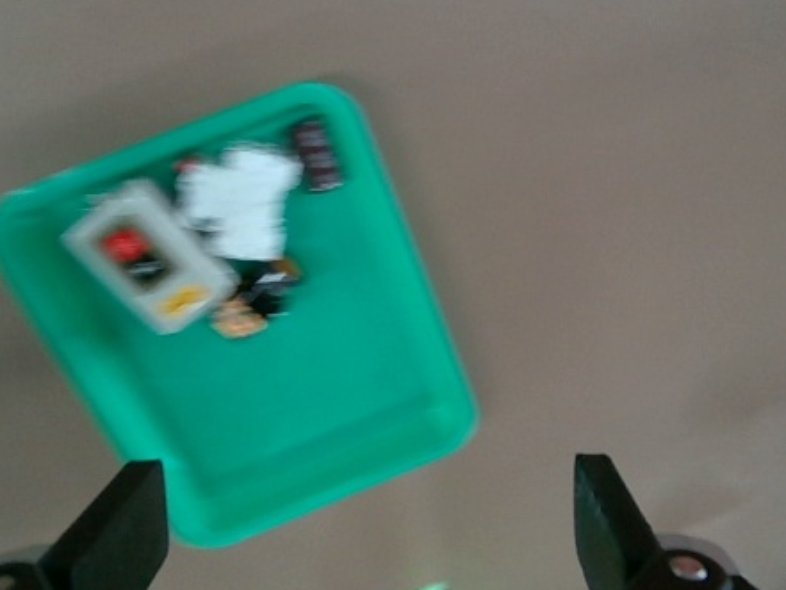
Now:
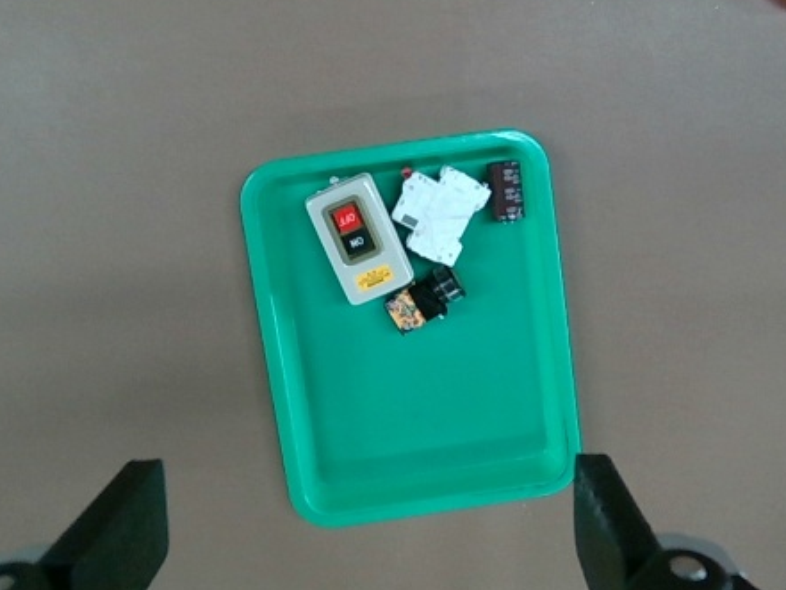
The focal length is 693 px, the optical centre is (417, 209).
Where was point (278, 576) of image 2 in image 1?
out of view
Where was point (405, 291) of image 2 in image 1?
[228, 299]
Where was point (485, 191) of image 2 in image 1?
[293, 164]
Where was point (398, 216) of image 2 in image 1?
[192, 222]
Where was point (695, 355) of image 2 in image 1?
[578, 272]
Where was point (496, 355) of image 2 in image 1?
[358, 329]
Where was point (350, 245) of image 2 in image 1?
[137, 274]
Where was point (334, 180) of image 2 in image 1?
[93, 200]
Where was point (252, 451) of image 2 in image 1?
hidden
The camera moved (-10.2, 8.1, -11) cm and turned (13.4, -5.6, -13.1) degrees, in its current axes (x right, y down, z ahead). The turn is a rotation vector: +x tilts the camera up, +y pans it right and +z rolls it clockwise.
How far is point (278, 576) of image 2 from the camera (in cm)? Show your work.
Match in image 1: out of view, so can't triangulate
Estimated depth ≈ 65.0 cm
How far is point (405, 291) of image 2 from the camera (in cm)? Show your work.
Match in image 1: (228, 299)
Lens distortion: small
With the camera's turn undone = (228, 299) rotated by (-13.4, 5.6, 13.1) degrees = (256, 426)
Disparity in x = 256 - 405 = -149 px
Pixels from centre = 256 - 417 = -161 px
Depth = (focal length × move right - pixels from centre × move ahead) / disparity = (693 × (-10.2) - (-161) × (-11)) / (-149) = (-7068.6 - 1771) / (-149) = -8839.6 / (-149) = 59.3 cm
